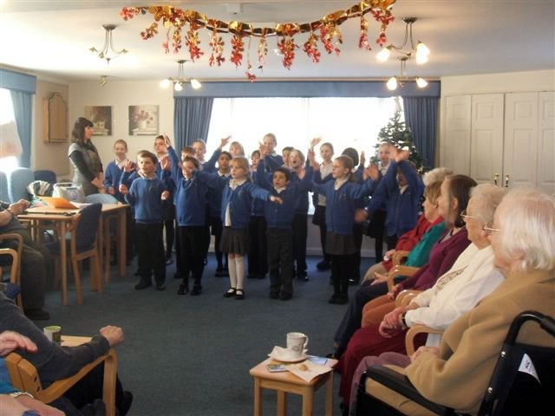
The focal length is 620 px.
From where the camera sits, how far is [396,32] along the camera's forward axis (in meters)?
5.61

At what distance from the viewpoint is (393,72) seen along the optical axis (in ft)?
26.8

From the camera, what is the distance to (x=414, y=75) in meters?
8.40

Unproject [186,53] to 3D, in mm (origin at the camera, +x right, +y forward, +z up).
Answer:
(-1010, 6863, 1709)

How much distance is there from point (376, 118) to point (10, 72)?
4.91 m

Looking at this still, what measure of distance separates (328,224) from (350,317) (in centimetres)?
194

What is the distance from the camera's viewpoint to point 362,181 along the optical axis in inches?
267

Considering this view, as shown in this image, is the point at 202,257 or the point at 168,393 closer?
the point at 168,393

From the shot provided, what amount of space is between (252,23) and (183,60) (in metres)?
2.10

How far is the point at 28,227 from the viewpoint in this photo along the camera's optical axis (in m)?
5.86

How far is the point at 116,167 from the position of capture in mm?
7648

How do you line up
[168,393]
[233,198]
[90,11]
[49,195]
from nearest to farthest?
[168,393] < [90,11] < [233,198] < [49,195]

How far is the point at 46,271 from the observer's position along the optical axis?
6176 millimetres

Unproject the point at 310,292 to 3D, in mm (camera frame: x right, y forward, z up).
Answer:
(325, 6215, -845)

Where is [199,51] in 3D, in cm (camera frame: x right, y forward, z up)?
(-53, 417, 105)

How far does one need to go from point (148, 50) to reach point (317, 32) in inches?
75.3

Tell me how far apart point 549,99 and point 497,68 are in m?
0.82

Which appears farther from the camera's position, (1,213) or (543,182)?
(543,182)

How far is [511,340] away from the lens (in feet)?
5.63

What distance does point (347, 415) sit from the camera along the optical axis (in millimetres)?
3125

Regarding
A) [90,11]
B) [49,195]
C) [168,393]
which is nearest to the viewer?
[168,393]

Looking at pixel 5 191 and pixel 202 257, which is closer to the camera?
pixel 202 257

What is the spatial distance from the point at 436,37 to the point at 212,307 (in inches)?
127
